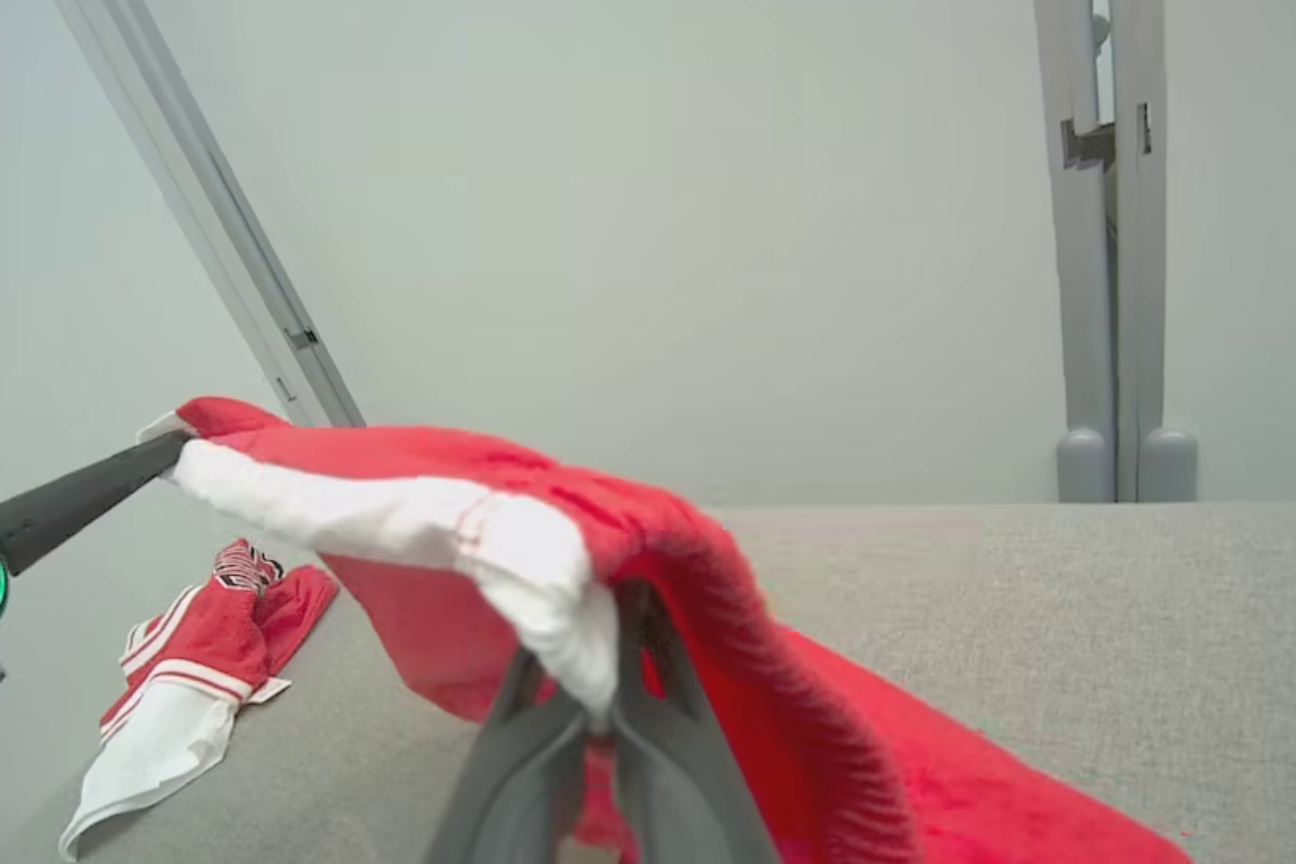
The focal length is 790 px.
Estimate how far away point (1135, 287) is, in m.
0.605
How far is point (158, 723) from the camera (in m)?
0.508
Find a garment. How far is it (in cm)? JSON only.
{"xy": [212, 648], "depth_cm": 54.4}
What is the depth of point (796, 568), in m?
0.442
